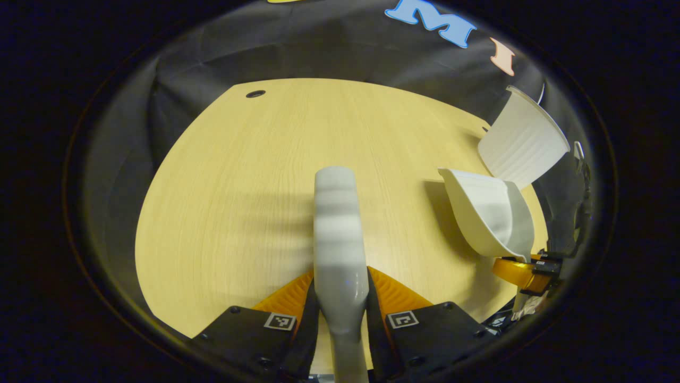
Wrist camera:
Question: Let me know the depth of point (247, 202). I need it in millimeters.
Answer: 201 mm.

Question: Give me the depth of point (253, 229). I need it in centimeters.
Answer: 18.3 cm.

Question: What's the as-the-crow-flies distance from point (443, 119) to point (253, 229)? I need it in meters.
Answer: 0.576 m.

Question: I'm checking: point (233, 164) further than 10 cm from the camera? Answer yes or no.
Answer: Yes.

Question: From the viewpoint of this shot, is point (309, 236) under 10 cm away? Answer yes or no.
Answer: No.

